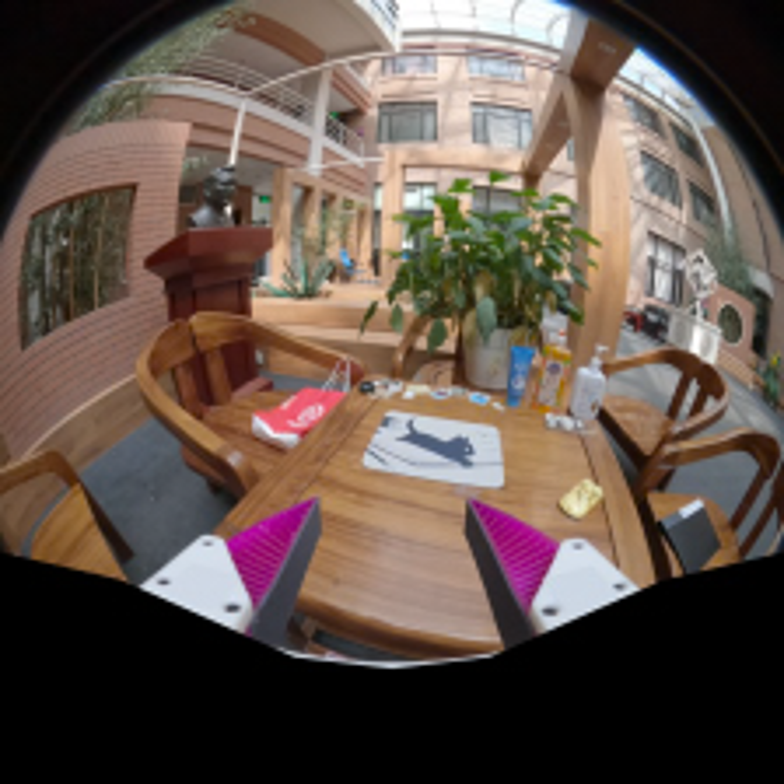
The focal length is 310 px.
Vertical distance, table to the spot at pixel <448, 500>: 0.000 m.
